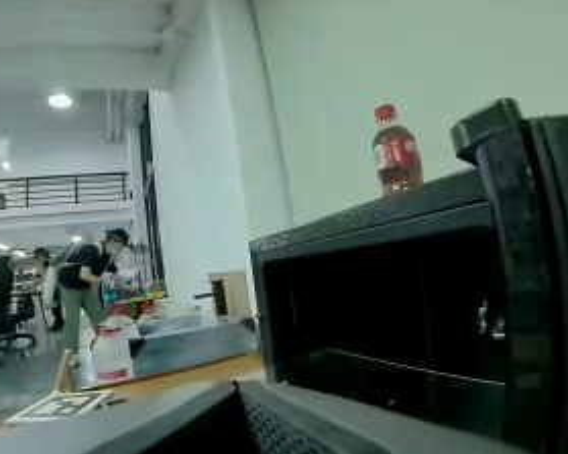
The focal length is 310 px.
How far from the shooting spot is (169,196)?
2591 millimetres

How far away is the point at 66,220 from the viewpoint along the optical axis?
385.2 cm

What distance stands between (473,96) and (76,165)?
15.917 feet

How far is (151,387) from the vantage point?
85.0cm

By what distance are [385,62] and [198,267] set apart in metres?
1.567

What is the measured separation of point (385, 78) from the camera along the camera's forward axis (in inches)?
35.47

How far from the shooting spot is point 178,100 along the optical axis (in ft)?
7.224

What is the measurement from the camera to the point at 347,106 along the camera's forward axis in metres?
1.054

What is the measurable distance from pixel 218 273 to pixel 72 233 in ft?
11.758

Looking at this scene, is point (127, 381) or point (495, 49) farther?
point (127, 381)

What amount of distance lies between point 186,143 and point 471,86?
1788mm

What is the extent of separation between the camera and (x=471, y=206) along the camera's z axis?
0.561 feet

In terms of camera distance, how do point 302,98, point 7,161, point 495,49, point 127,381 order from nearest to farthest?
point 495,49
point 127,381
point 302,98
point 7,161

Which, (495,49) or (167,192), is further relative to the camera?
(167,192)

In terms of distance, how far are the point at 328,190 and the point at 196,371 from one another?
819 millimetres

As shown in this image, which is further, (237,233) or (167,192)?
(167,192)

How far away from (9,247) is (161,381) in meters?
4.374

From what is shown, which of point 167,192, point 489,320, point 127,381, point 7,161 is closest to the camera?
point 489,320

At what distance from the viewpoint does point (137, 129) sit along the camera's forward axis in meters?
3.902

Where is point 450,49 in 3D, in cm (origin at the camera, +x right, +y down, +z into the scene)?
(44.2, -45.1, 70.7)

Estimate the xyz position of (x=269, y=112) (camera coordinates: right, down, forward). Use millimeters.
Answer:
(-59, -544, 1426)

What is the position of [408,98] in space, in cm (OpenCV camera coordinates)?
(36.4, -36.6, 84.6)

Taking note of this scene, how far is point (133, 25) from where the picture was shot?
193.1 cm
